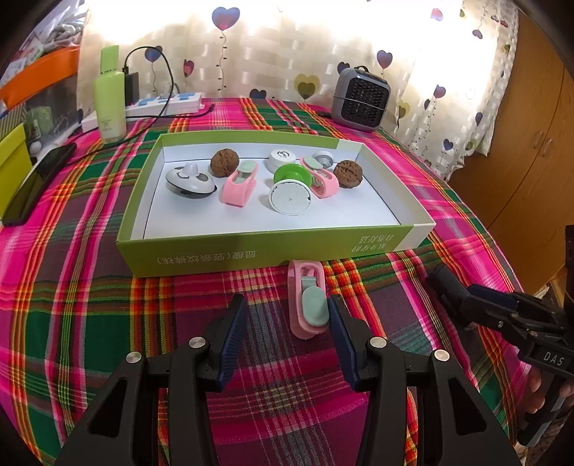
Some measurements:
1. Who's closer to the camera, the white cap at (280, 157) or the white oval gadget at (290, 196)?
The white oval gadget
2. Would you mind estimating how wide the white oval gadget at (290, 196) is?
Approx. 0.032 m
